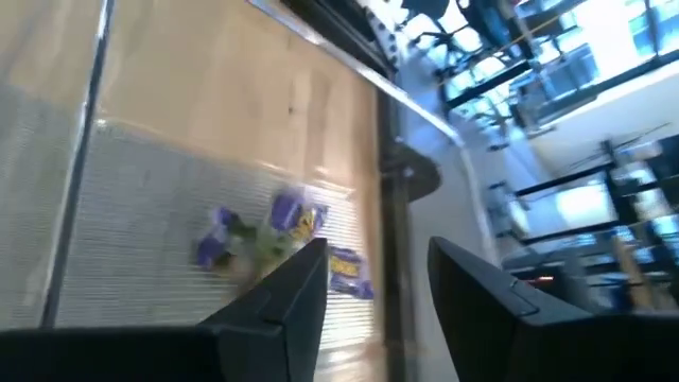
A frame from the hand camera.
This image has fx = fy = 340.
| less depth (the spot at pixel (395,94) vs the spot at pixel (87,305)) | the spot at pixel (87,305) |
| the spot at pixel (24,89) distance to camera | 152 mm |
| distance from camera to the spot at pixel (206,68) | 230 mm |
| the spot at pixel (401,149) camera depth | 382 mm |
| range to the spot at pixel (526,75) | 2754 mm |
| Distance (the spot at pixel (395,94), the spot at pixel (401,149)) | 73 mm |
